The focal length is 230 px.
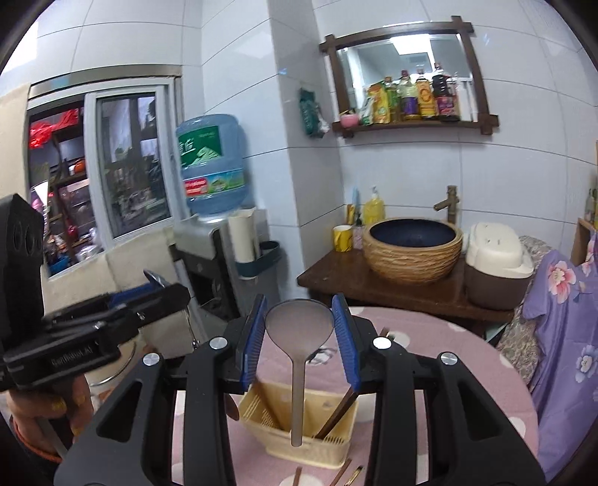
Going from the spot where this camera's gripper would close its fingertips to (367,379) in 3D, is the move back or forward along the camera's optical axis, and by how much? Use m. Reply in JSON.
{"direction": "back", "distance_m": 0.064}

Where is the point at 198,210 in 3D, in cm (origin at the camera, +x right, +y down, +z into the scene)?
(-39.7, -12.1, 83.2)

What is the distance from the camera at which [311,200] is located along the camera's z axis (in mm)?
924

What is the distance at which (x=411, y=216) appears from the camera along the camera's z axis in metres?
0.918

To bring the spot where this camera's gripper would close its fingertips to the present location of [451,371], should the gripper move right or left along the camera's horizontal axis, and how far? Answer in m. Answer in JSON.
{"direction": "right", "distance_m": 0.051}

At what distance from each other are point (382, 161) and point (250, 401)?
1037 millimetres

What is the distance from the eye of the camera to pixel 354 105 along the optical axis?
3.124 ft

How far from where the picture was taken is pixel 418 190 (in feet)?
3.026

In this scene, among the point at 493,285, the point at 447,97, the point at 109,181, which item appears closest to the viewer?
the point at 493,285

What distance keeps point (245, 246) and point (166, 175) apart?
21.91 inches

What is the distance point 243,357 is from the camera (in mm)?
76

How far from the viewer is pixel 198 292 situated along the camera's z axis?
100.1 cm

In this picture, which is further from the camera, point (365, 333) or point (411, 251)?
point (411, 251)

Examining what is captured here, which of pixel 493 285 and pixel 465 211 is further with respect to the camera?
pixel 465 211

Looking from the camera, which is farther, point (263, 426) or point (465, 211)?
point (465, 211)

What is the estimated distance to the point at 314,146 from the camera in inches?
35.67

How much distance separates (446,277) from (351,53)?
1.096 m

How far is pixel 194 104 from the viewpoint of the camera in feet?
3.011

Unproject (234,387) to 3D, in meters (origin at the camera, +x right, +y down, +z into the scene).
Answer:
(-0.023, 0.051, 0.066)

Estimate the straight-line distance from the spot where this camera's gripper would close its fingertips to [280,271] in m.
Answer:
0.904

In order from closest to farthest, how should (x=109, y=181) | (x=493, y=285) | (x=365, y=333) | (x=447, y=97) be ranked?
1. (x=365, y=333)
2. (x=493, y=285)
3. (x=447, y=97)
4. (x=109, y=181)

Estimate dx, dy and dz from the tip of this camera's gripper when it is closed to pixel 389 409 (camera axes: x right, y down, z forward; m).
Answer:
(0.025, 0.012, -0.080)

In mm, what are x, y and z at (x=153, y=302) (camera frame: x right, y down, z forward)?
(-92, 38, 119)

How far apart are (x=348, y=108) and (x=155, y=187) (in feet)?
3.250

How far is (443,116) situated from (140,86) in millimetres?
1291

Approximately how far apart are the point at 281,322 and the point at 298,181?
0.784m

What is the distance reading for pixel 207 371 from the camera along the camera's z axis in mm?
66
